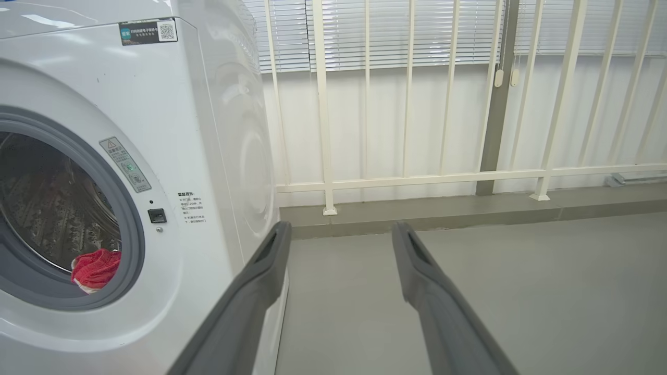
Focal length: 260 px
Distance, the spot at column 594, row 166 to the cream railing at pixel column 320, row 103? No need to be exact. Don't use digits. Fifty-five inches.
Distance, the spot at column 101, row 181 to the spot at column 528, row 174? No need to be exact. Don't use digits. Sixty inches.
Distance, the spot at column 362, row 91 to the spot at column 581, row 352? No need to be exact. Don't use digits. Forty-three inches.
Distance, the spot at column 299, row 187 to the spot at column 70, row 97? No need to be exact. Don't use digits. Thirty-five inches.
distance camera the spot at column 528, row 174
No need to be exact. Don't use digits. Forty-eight inches.
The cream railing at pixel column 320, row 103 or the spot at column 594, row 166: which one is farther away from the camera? The spot at column 594, row 166.
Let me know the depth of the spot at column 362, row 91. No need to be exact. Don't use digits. Forty-five inches.
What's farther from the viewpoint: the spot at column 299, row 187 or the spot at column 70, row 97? The spot at column 299, row 187.
